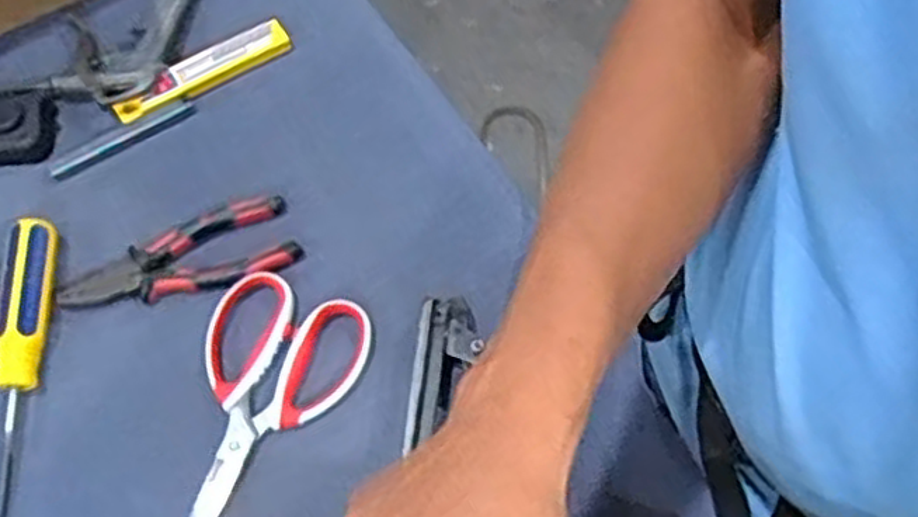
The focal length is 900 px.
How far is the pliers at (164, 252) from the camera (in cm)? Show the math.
Edges: (66, 309), (293, 241)
Physical size across the view ≈ 15.8 cm
Apparent size = √((293 - 66)² + (309 - 241)²) = 237 px
Depth = focal length × physical size / apparent size = 900 × 15.8 / 237 = 60.0 cm
